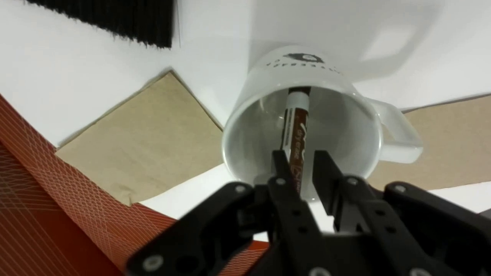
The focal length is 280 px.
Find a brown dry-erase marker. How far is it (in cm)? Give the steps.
Pixel: (298, 132)
Edge pixels: (282, 137), (305, 139)
Size in the image = √((305 − 282)² + (139 − 137)²) = 23 px
Real size ≈ 1.6 cm
Distance from the camera = focal length × real size ÷ size in the image = 280 × 1.6 ÷ 23 = 19.5 cm
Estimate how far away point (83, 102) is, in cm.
26.3
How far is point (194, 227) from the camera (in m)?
0.096
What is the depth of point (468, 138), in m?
0.258
